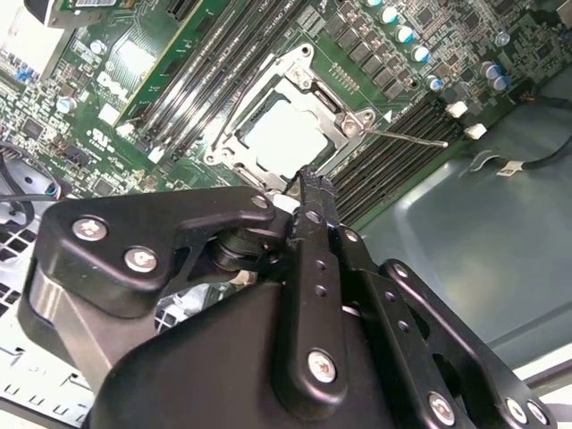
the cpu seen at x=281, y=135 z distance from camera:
0.227 m
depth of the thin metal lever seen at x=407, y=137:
0.228 m
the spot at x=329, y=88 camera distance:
0.217 m
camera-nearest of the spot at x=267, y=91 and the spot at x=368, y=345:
the spot at x=368, y=345
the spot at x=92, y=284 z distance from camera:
0.066 m
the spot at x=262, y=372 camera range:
0.064 m
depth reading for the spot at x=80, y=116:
0.233 m
